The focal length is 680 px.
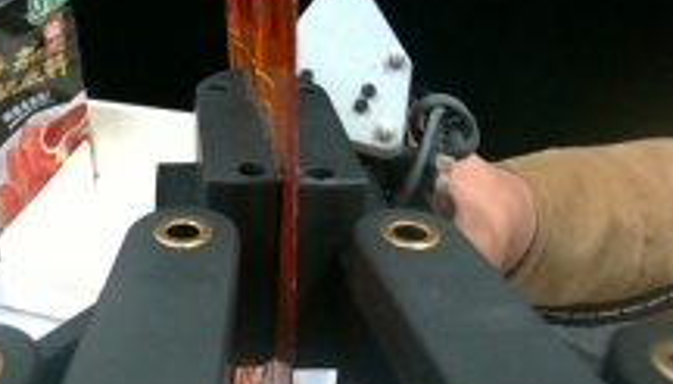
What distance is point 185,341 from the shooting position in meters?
0.060

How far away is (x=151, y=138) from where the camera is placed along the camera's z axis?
1.597ft

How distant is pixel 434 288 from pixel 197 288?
0.024 meters

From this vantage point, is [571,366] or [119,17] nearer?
[571,366]

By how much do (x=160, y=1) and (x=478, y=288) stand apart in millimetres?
988

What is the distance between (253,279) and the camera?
3.54 inches

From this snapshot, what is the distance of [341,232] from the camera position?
8.7 cm

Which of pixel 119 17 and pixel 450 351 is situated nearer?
pixel 450 351

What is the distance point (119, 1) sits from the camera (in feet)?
3.269

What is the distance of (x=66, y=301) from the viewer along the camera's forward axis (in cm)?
40.8

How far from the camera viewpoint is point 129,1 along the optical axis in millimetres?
991

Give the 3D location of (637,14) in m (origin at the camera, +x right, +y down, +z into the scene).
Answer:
(0.319, -0.194, 0.792)

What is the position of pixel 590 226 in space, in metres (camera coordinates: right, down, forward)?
(0.113, 0.015, 0.337)

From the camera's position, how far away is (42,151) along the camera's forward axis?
17.63 inches

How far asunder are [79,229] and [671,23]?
0.655m

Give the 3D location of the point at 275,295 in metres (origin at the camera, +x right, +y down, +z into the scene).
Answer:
(-0.008, 0.014, 0.091)

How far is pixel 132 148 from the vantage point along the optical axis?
494 mm

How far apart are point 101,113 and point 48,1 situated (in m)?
0.107
